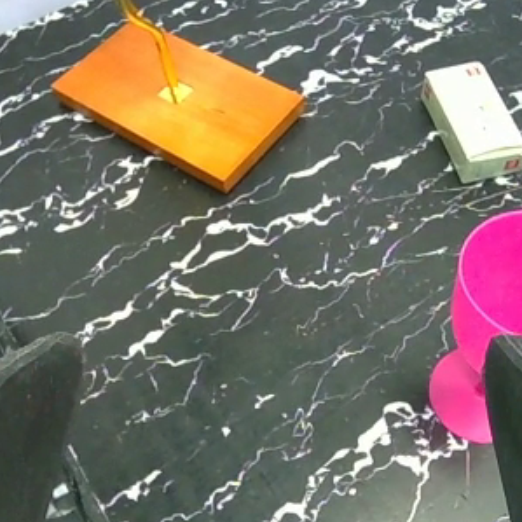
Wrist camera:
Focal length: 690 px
| depth of the small white box (millimeters) | 575 |
| the small white box breadth (millimeters) | 60 |
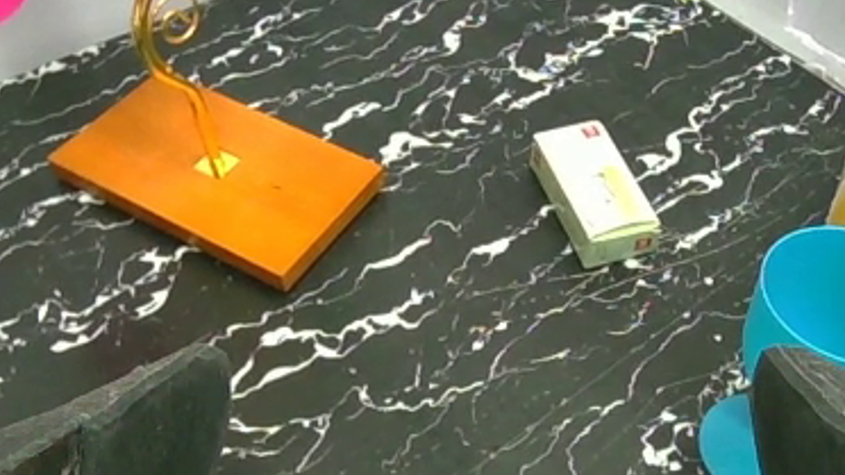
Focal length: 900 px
| depth of the small white box (millimeters) | 616 |
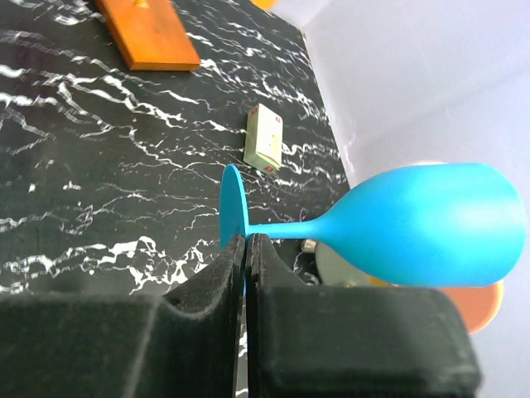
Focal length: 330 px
| depth of the small white box (millimeters) | 512 |
